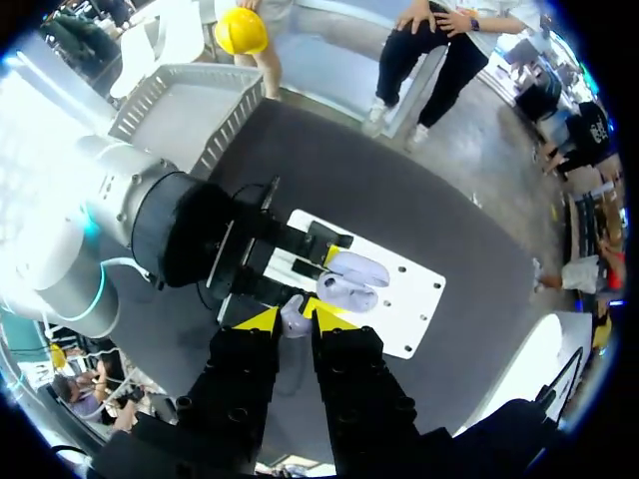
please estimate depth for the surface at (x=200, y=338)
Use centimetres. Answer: Roughly 30.4 cm.
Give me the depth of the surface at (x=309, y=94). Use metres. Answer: The camera is 1.143 m from the surface at (x=309, y=94).
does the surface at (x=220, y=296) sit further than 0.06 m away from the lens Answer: Yes
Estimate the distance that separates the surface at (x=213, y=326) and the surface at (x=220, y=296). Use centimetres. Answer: It's about 21.3 cm.
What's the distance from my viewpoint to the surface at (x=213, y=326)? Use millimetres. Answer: I'd say 307 mm.
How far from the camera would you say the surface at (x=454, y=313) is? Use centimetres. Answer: Approximately 30.1 cm.
